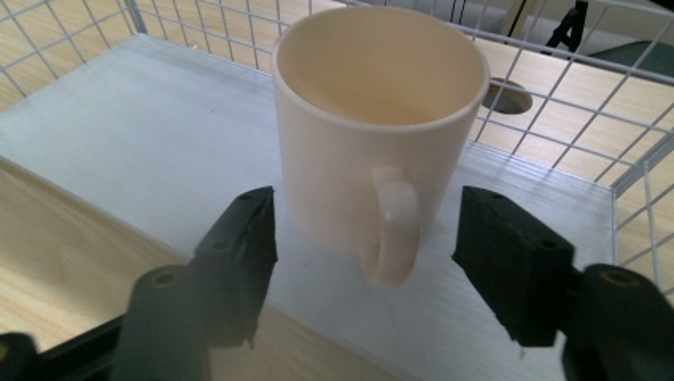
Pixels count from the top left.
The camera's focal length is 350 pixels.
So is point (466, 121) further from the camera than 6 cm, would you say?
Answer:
yes
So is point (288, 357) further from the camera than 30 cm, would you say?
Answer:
no
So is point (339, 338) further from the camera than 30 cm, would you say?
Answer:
no
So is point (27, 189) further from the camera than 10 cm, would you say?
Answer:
yes
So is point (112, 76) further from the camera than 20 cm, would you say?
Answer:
yes
